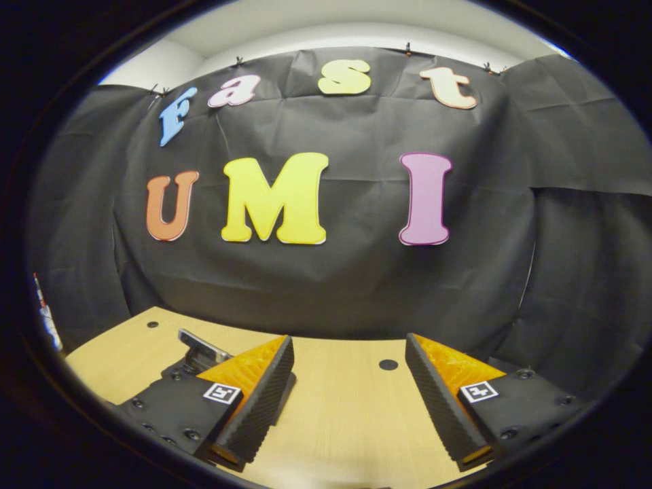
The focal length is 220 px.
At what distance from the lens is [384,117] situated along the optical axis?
576 millimetres

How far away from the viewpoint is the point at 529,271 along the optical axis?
52.1 cm

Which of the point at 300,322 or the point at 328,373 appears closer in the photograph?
the point at 328,373

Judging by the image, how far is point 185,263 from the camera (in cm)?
71.2

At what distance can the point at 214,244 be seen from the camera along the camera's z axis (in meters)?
0.688

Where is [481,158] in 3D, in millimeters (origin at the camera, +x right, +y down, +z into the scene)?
(489, -324, 519)

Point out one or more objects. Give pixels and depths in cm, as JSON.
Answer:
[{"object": "black cloth wall", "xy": [348, 284], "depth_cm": 64.7}]

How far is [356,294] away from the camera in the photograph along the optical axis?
65.0 centimetres

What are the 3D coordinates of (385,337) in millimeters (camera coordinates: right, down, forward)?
(196, 361, 658)

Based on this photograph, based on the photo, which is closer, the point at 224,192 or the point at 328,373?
the point at 328,373

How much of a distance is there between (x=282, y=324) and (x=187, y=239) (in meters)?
0.496

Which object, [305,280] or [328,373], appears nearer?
[328,373]

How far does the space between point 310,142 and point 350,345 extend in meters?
0.741

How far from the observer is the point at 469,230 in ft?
1.851

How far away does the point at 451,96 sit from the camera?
1.668 ft

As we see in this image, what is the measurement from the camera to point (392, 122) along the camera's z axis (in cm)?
57.3

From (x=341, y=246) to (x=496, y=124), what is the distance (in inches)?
29.83

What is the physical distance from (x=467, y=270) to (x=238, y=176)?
2.707ft
